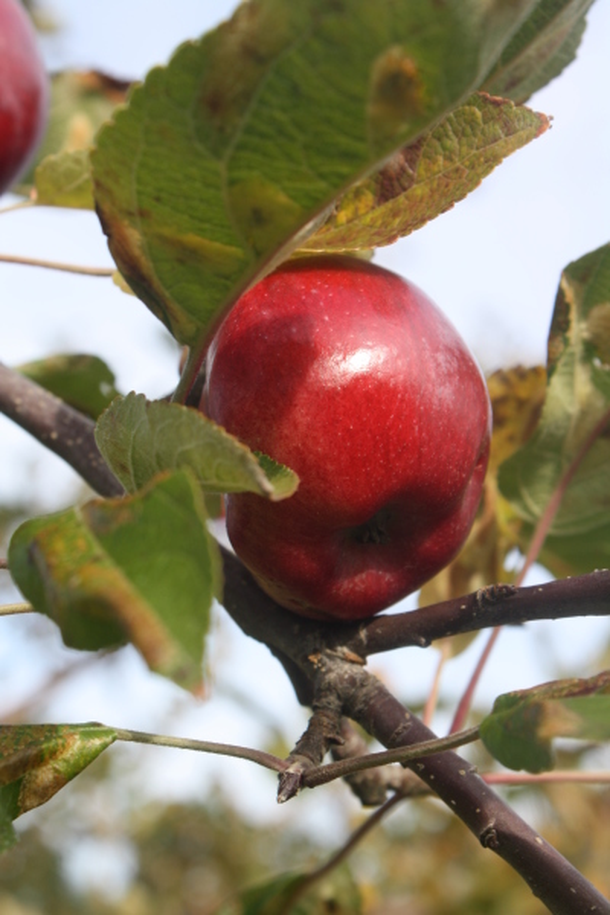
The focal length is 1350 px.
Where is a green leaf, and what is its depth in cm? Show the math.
Position in the image: (429, 176)
Edges: (307, 249), (526, 109)
Size in the image = √((526 − 307)² + (249 − 109)²) = 260 px
Actual size ≈ 5.1 cm
Depth = focal length × actual size / size in the image = 1350 × 5.1 / 260 = 26.5 cm
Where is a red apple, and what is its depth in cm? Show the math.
Position in the image: (349, 433)
Edges: (328, 256), (371, 613)
Size in the image = √((371 − 328)² + (613 − 256)²) = 360 px
Actual size ≈ 7.4 cm
Depth = focal length × actual size / size in the image = 1350 × 7.4 / 360 = 27.8 cm
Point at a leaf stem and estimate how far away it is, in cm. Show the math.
Position in the image: (388, 758)
Edges: (302, 780), (478, 734)
Size in the image = √((478 − 302)² + (780 − 734)²) = 182 px
Actual size ≈ 3.3 cm
Depth = focal length × actual size / size in the image = 1350 × 3.3 / 182 = 24.5 cm
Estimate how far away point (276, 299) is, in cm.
28.4
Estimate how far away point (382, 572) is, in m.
0.298
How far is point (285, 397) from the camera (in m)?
0.271
